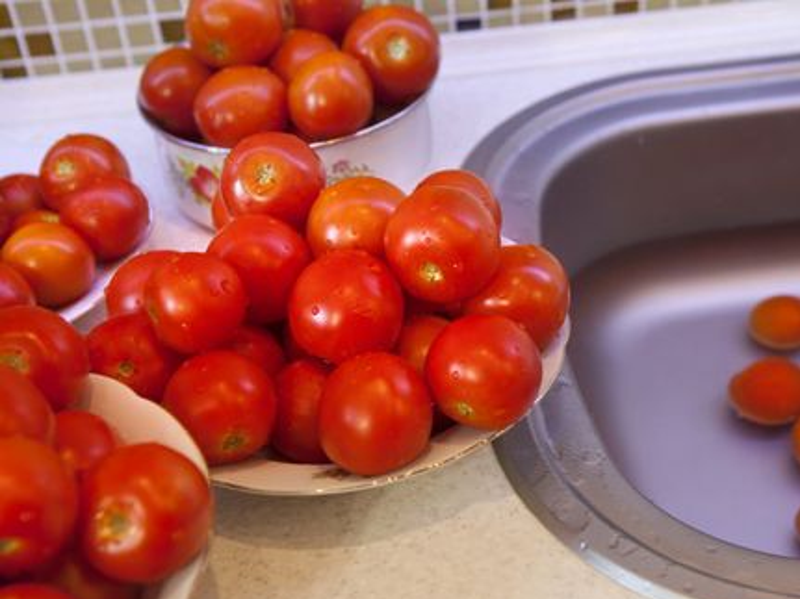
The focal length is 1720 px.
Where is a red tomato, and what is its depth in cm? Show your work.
Pixel: (143, 512)
Opposite edges: (112, 577), (175, 451)
Apparent size = √((175 − 112)² + (577 − 451)²) = 141 px
Real size ≈ 5.8 cm
Depth = focal length × real size / apparent size = 1720 × 5.8 / 141 = 70.8 cm
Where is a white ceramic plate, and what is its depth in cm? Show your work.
Pixel: (348, 483)
Opposite edges: (214, 483), (563, 360)
Apparent size = √((563 − 214)² + (483 − 360)²) = 370 px
Real size ≈ 17.9 cm
Depth = focal length × real size / apparent size = 1720 × 17.9 / 370 = 83.2 cm
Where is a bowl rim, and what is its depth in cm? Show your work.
Pixel: (310, 143)
Opposite edges: (158, 136), (425, 102)
Apparent size = √((425 − 158)² + (136 − 102)²) = 269 px
Real size ≈ 16.3 cm
Depth = focal length × real size / apparent size = 1720 × 16.3 / 269 = 104.2 cm
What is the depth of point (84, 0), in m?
1.183
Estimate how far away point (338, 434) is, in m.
0.818
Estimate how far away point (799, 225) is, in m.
1.291
